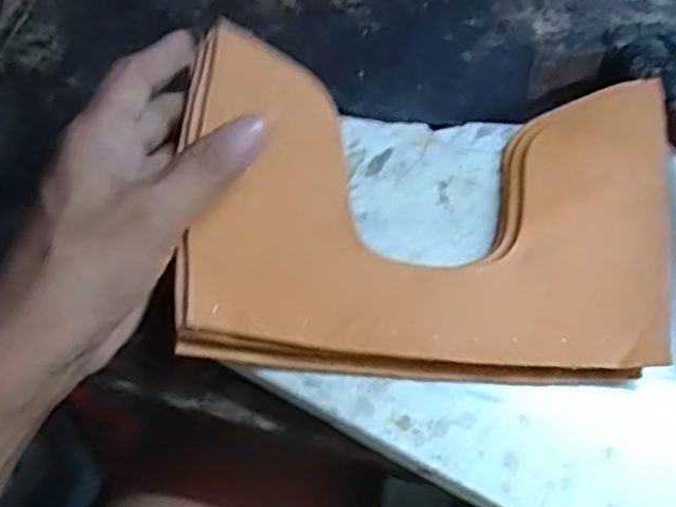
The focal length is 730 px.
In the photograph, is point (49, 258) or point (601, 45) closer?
point (49, 258)

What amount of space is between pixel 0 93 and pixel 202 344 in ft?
0.632

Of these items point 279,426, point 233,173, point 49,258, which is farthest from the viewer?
point 279,426

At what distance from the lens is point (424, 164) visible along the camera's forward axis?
347mm

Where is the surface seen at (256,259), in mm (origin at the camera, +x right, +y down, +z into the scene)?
(-32, 3, 293)

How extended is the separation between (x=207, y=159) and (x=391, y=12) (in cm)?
19.0

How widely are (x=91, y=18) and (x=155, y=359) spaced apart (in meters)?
0.201

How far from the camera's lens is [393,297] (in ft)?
0.976

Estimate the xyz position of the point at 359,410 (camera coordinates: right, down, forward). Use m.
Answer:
(0.009, 0.064, 0.296)

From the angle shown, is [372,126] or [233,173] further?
[372,126]

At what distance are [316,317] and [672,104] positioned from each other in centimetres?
19.1

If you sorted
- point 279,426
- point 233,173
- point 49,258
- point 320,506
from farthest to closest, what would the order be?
1. point 320,506
2. point 279,426
3. point 233,173
4. point 49,258

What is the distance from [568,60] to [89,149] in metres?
0.229

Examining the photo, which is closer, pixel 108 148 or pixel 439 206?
pixel 108 148

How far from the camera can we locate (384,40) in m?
0.407

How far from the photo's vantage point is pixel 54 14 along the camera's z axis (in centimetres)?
41.2

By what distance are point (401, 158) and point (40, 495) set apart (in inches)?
20.59

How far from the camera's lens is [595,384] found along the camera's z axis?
0.300 metres

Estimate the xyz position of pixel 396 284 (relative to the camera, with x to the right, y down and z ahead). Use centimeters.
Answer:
(2.4, 1.3, 29.8)

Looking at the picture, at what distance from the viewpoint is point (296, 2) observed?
1.379ft

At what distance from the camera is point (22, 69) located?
1.295 feet

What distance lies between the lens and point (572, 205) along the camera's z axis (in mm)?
316

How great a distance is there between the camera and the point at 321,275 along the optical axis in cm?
29.7
